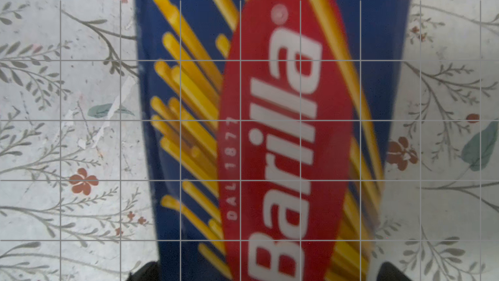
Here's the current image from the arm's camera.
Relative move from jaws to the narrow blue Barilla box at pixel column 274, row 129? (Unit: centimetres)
0.2 cm to the right, 6.8 cm up, 1.2 cm back
